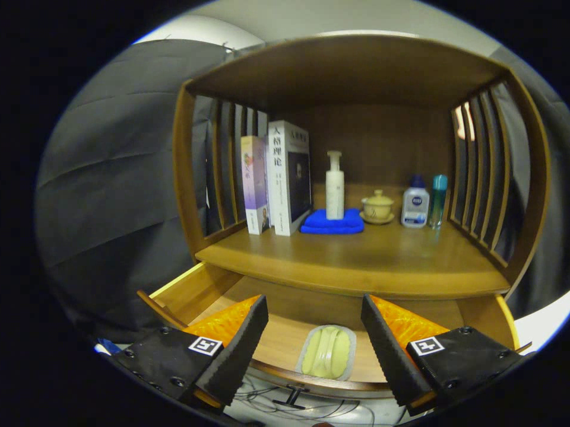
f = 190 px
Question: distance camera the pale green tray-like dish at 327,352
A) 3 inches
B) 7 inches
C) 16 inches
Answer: B

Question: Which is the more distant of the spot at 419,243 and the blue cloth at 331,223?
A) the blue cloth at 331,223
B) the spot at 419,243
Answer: A

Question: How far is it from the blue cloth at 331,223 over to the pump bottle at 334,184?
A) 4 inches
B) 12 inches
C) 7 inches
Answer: A

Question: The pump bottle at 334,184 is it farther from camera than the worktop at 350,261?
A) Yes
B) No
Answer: A

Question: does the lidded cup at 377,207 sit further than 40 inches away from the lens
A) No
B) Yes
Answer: A

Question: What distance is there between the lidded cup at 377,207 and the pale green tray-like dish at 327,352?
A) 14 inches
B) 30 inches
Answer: A

